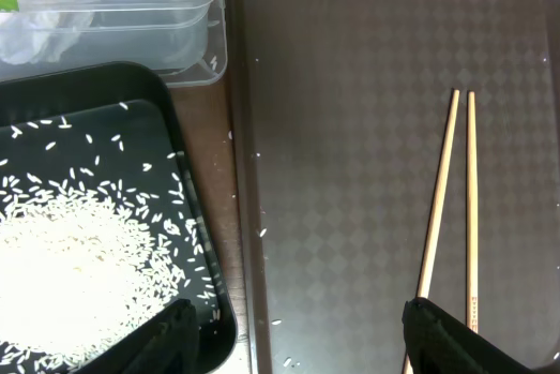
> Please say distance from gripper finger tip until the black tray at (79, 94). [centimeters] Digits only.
19.9
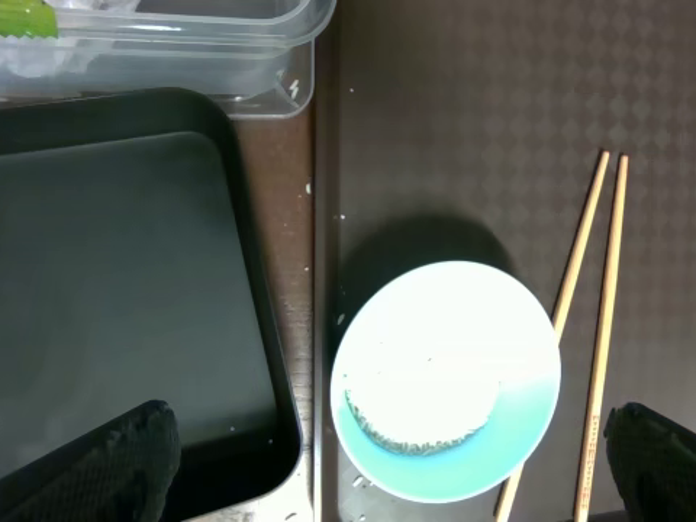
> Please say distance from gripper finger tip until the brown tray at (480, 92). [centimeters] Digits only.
23.0
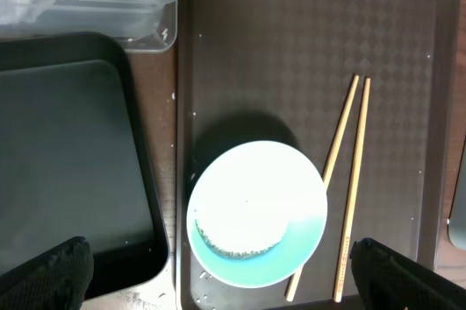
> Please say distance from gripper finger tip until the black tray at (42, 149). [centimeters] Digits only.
19.4
